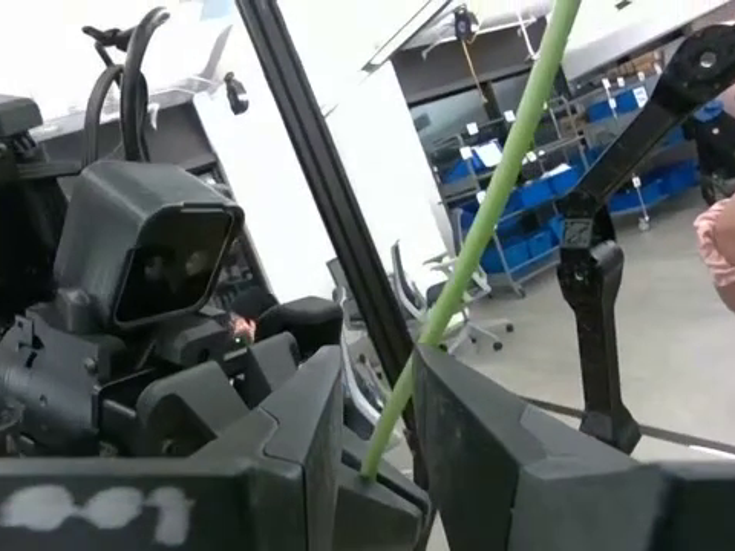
> Which is the more faraway one, the spot at (179, 429) or the spot at (284, 435)?
spot at (179, 429)
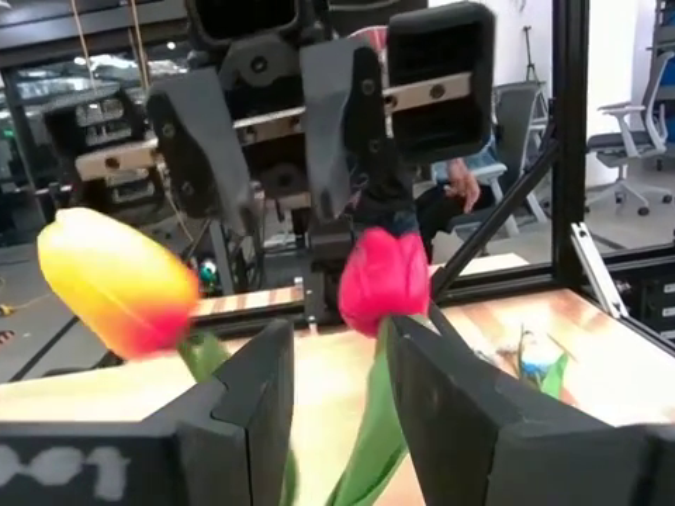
> Which is the more faraway one, the spot at (220, 41) or the spot at (557, 236)?
spot at (557, 236)
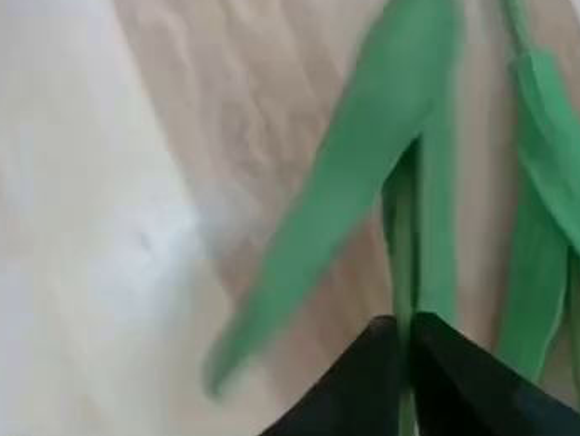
> Which is the more faraway one, the spot at (454, 108) or the spot at (10, 433)?
spot at (10, 433)
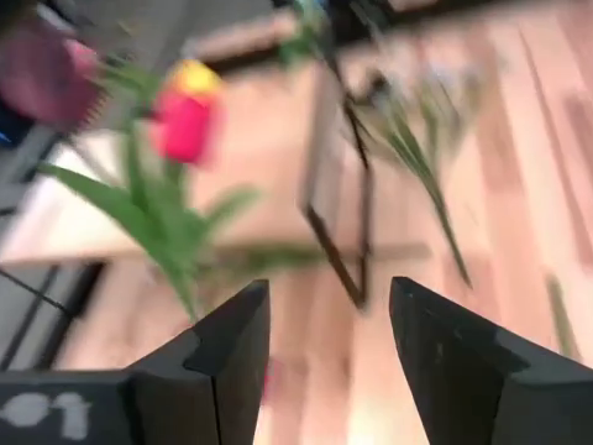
> Which is the more faraway one, the spot at (272, 345) or the spot at (513, 115)?
spot at (513, 115)
